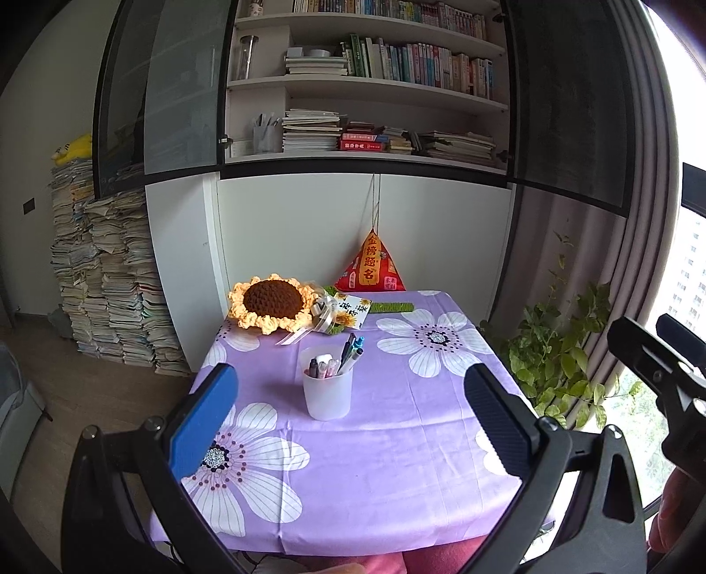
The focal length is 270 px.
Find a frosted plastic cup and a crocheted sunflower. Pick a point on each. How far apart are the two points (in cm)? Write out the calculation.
Frosted plastic cup: at (327, 397), depth ~ 34.6 cm
Crocheted sunflower: at (273, 303), depth ~ 54.6 cm
Offset across the image ~ 17.5 cm
Depth offset = 54.6 - 34.6 = 20.0 cm
Total distance = sqrt(offset across the image**2 + depth offset**2) = sqrt(17.5**2 + 20.0**2) = 26.6 cm
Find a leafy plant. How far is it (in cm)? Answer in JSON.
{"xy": [545, 357], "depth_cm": 62.7}
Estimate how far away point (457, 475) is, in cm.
27.8
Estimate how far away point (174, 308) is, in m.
0.841
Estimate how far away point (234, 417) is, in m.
0.352
